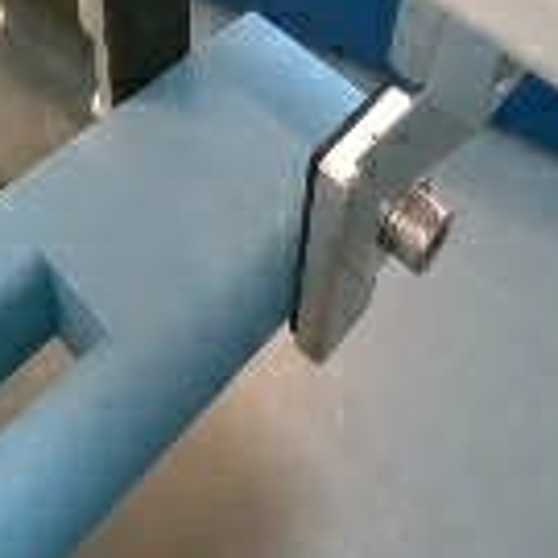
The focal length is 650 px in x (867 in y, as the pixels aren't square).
**Which is further off, the surface at [204, 316] or the surface at [539, 150]?**
the surface at [539, 150]

**I'd like the distance from the camera to the surface at [39, 465].**
approximately 9.7 centimetres

**Pick the nearer of the surface at [477, 142] and the surface at [142, 183].**
the surface at [142, 183]

**distance camera the surface at [72, 283]**
approximately 11.5 centimetres

